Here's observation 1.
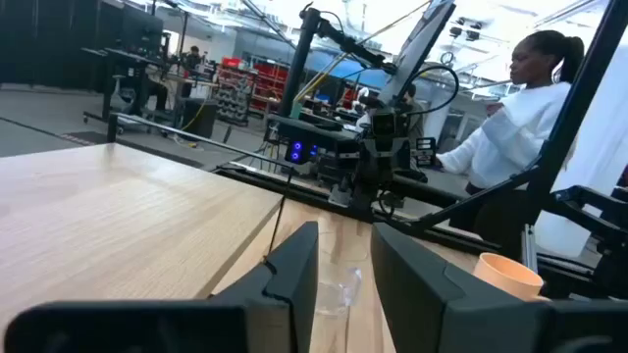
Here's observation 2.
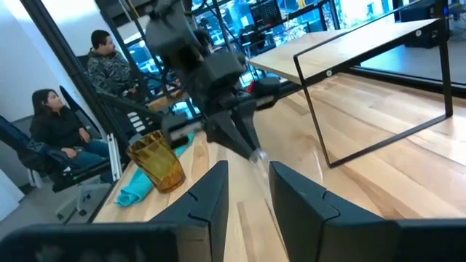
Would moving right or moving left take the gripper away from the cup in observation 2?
right
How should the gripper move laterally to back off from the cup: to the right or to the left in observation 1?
left
